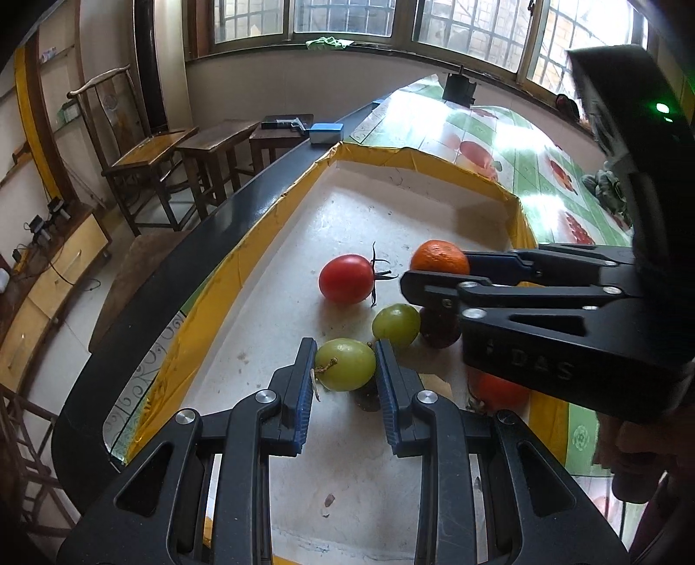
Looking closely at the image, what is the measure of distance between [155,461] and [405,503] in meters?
0.117

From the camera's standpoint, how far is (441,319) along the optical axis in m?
0.142

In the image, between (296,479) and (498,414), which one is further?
(296,479)

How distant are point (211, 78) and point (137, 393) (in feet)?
6.128

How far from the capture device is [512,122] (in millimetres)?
380

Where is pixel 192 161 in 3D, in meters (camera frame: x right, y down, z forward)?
(-0.730, -0.588, 1.038)

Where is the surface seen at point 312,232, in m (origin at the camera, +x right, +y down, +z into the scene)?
(-0.024, -0.038, 0.198)

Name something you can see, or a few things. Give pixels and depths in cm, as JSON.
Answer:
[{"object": "green grape", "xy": [345, 365], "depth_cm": 10.5}]

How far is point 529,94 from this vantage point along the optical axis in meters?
0.784

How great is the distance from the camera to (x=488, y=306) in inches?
3.46

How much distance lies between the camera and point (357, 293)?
15.3cm

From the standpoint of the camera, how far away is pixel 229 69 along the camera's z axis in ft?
3.634

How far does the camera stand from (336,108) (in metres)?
1.190

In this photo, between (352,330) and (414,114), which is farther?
(414,114)

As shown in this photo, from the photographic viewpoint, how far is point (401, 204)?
23.3 centimetres

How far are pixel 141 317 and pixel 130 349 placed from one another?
2.5 cm

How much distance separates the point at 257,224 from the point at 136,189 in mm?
1712

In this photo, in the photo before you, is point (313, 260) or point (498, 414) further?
point (313, 260)
